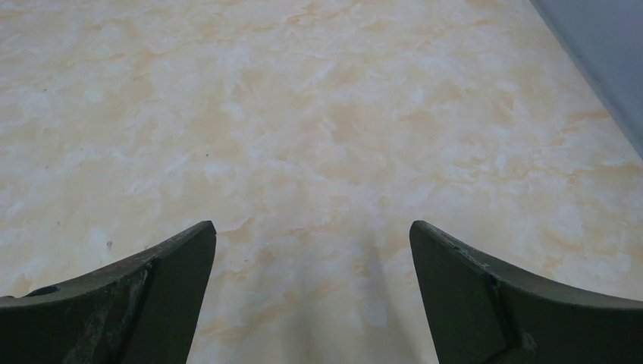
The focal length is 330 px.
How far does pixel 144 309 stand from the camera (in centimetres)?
8.7

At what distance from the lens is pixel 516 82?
278mm

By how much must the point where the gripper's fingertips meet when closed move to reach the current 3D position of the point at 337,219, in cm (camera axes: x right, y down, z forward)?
(1.5, 0.3, 7.1)

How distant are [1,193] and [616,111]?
47.7 centimetres

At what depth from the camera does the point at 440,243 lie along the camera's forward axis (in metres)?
0.117

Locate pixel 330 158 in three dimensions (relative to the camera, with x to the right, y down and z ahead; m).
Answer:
(0.007, -0.019, 0.245)

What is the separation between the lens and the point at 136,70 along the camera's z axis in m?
0.303

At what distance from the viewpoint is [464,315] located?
0.316 ft

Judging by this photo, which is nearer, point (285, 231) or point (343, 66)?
point (285, 231)

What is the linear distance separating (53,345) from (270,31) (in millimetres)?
322

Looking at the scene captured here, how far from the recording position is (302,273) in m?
0.203

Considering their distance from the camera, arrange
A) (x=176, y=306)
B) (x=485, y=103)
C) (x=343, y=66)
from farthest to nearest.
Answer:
(x=343, y=66) > (x=485, y=103) > (x=176, y=306)

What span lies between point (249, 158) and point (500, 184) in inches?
7.19

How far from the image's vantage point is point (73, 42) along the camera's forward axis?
0.327 m

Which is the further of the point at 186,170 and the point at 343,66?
the point at 343,66

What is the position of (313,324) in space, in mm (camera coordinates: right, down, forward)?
(-5, 80, 188)

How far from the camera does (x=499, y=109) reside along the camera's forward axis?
10.36 inches

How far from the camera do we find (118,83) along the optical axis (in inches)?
11.62

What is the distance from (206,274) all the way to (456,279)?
9.8 centimetres

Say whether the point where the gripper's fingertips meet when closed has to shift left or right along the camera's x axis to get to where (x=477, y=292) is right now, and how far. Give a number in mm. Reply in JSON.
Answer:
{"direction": "right", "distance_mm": 46}

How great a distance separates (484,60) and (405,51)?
71mm

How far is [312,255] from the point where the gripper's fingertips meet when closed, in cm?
6.5

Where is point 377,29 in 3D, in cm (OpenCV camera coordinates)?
(5.4, -15.1, 31.9)

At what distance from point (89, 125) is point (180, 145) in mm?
86

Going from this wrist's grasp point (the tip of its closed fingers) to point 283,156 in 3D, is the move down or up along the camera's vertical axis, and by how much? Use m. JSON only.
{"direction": "up", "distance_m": 0.041}

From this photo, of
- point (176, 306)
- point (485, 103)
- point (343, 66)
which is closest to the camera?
point (176, 306)
